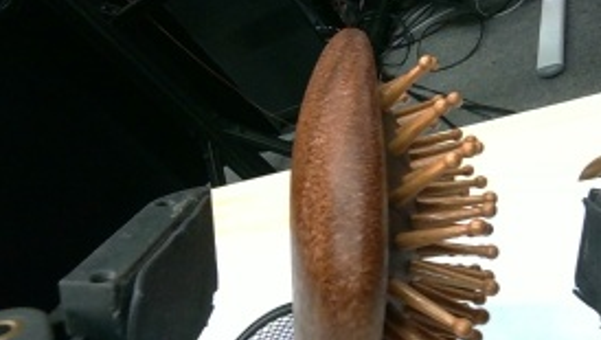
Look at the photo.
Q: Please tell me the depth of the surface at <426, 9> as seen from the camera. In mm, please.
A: 1871 millimetres
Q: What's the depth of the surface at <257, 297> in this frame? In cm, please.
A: 40 centimetres
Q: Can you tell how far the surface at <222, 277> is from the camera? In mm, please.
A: 450 millimetres
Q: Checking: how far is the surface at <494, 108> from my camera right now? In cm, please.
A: 130 centimetres
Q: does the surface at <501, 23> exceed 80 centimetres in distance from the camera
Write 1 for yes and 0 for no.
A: 1
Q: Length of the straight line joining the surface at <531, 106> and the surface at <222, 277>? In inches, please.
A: 42 inches
